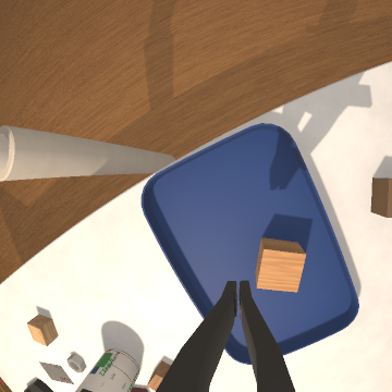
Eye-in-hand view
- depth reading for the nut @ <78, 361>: 34.1cm
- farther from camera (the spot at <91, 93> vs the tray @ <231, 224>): the spot at <91, 93>
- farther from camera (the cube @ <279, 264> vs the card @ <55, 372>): the card
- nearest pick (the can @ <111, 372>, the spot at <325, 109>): the spot at <325, 109>
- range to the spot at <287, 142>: 24.3cm
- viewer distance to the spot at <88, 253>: 31.4cm
